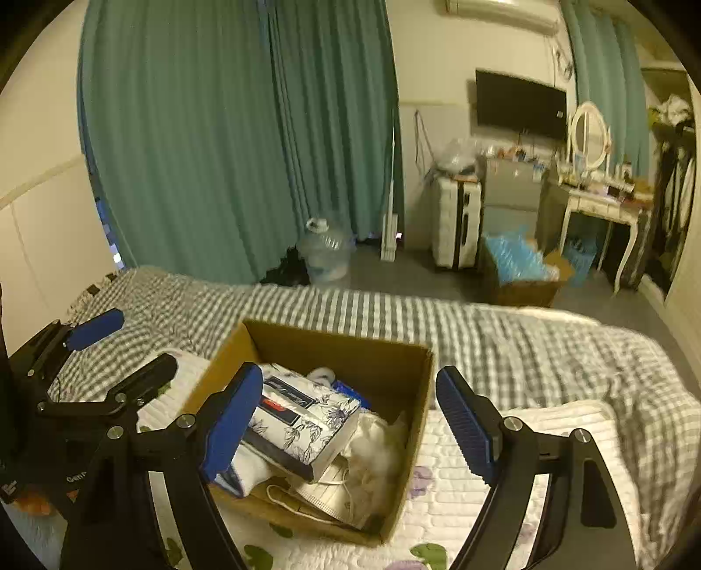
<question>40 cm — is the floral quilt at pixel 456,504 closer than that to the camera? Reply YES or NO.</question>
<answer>YES</answer>
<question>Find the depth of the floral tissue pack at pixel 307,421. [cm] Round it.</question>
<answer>20 cm</answer>
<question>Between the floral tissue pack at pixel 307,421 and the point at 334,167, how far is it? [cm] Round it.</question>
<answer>205 cm</answer>
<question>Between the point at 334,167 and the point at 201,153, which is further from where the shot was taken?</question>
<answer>the point at 334,167</answer>
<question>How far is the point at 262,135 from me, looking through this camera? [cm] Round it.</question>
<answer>158 cm</answer>
